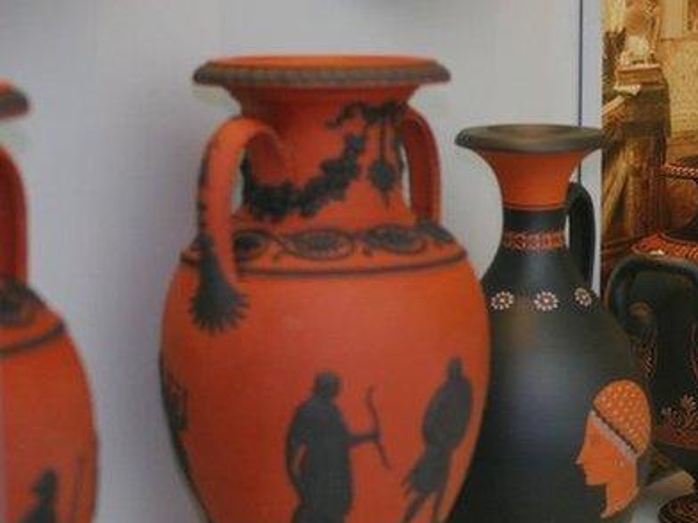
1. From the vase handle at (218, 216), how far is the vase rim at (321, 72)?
Around 0.10 meters
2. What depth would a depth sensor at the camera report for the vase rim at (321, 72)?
Around 1.51 meters
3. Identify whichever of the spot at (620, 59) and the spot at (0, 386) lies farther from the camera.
The spot at (620, 59)
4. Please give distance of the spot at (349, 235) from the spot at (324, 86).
Around 0.09 meters
